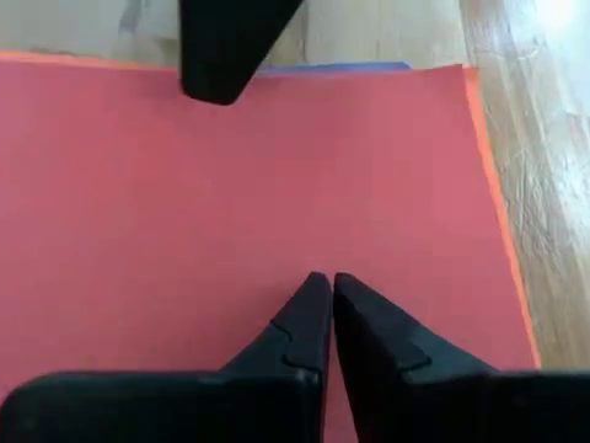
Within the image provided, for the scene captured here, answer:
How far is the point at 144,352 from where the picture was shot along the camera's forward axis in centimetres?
9.7

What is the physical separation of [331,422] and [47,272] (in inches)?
3.15

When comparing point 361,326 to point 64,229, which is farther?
point 64,229

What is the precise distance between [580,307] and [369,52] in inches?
4.48

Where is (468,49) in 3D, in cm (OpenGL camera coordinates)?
(7.1, 7.0, -16.1)

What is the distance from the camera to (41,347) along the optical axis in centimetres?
9.3

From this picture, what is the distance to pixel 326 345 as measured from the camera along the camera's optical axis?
6.8 centimetres

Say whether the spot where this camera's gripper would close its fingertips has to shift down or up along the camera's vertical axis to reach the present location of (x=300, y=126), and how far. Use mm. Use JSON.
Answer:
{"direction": "up", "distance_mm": 50}

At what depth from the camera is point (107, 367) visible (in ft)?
0.312

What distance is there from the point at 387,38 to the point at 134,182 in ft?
0.354

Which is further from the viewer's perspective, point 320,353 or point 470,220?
point 470,220

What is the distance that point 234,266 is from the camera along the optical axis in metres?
0.108

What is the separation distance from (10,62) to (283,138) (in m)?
0.080

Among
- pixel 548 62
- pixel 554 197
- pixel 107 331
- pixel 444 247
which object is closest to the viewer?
pixel 107 331

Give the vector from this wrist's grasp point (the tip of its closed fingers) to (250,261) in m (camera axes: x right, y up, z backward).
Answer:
(-0.023, 0.009, 0.000)

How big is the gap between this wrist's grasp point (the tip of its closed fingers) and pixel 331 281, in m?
0.005

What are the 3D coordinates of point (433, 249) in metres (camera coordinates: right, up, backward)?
(0.042, -0.008, -0.120)

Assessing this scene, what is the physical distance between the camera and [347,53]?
0.473 ft

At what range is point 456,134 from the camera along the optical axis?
13.6 centimetres

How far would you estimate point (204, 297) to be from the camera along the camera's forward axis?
0.104 metres

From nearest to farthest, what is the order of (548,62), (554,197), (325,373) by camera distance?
(325,373), (554,197), (548,62)

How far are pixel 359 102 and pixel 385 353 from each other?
9.3 cm

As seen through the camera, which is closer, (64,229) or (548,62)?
(64,229)

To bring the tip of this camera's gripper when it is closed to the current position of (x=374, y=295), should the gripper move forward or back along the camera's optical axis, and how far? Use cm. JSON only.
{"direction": "back", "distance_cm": 2.1}

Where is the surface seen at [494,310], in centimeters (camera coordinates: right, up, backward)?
(6.0, -2.7, -11.7)

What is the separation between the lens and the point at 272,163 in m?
0.120
